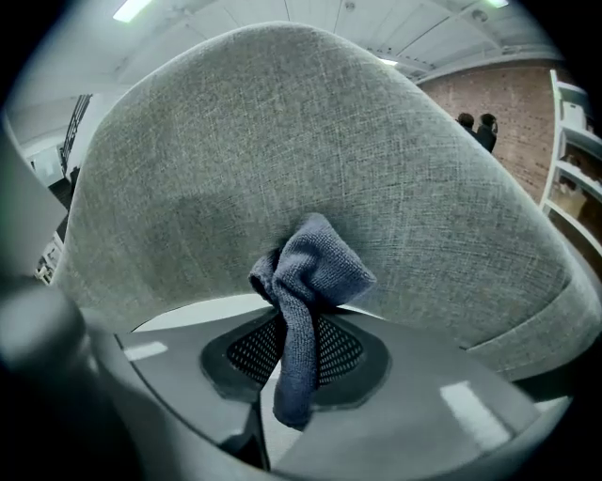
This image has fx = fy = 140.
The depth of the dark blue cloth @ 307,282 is 3.4in.
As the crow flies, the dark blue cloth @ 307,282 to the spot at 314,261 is 0.6in.
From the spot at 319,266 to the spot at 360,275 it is 1.0in.
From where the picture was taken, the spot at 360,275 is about 3.1in away.
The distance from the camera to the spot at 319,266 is 3.3in.
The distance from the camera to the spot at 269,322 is 3.2in.
